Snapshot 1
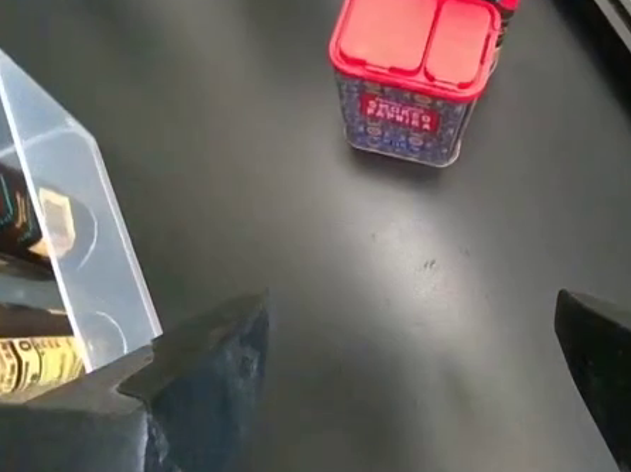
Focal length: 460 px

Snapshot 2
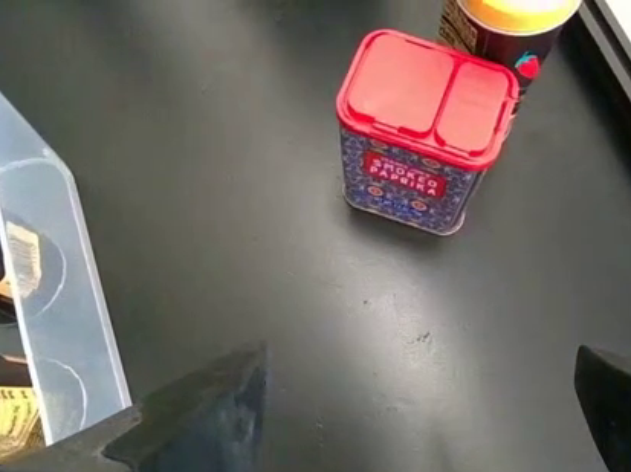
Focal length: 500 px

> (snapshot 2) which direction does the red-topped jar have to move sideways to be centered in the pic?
Left
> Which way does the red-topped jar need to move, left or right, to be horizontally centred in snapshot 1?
Left
